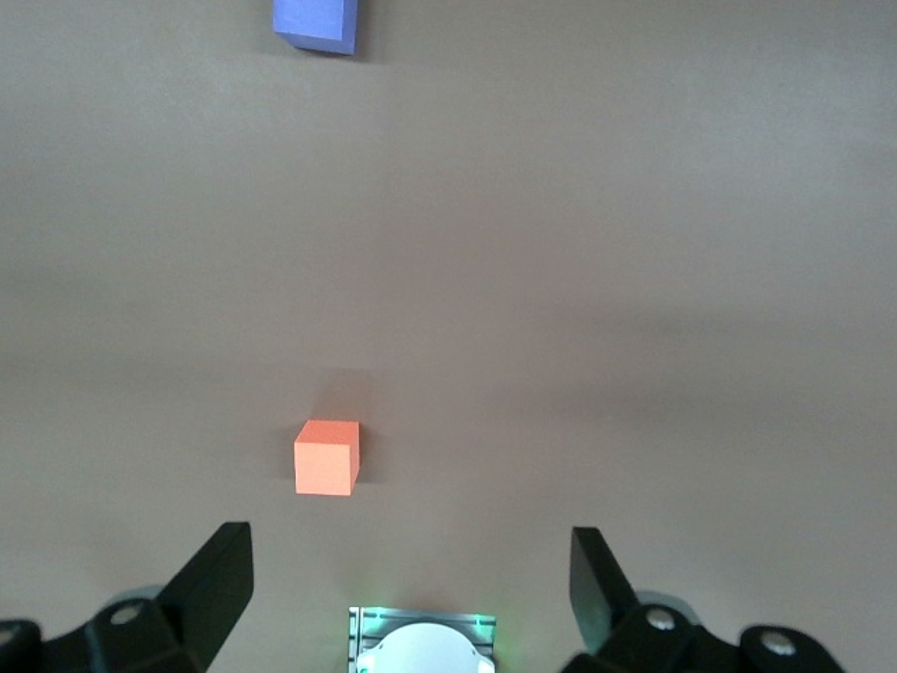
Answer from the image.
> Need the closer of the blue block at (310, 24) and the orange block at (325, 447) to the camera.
blue block
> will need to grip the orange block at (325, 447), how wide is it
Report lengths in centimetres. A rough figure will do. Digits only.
7
